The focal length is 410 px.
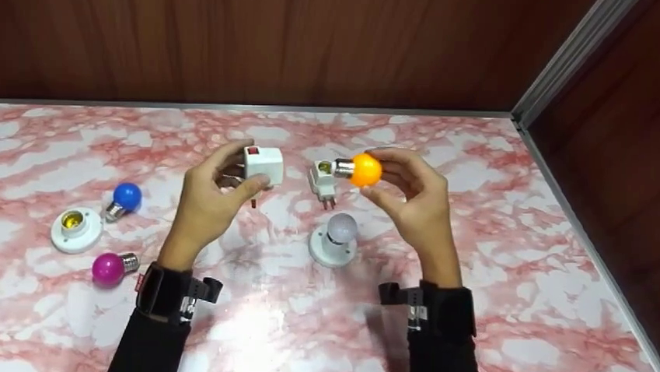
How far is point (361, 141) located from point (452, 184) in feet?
0.606

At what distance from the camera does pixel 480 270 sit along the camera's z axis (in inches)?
27.87

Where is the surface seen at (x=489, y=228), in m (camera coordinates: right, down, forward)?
(0.270, 0.074, 0.764)

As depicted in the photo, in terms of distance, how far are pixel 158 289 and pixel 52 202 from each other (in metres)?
0.336

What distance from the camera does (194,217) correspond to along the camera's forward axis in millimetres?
438

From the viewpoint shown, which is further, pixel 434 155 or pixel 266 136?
pixel 434 155

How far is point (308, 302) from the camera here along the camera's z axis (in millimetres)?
604

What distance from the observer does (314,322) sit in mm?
587

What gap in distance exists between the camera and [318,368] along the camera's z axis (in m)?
0.551

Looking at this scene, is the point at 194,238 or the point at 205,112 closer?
the point at 194,238

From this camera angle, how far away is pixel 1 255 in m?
0.530

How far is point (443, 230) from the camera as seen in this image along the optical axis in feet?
1.652

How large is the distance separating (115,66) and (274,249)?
0.464m

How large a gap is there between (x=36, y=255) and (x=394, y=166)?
0.530m

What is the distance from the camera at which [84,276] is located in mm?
544

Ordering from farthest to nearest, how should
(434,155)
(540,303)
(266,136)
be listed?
(434,155) > (266,136) > (540,303)

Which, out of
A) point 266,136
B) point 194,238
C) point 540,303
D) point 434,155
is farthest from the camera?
point 434,155

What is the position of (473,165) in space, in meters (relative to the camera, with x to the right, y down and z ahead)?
(0.271, -0.039, 0.849)

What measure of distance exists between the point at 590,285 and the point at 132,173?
2.555 ft

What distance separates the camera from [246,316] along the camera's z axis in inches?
22.32

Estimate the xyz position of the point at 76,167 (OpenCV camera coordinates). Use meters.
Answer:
(-0.435, -0.032, 0.645)

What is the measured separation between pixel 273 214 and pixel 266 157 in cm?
21.4
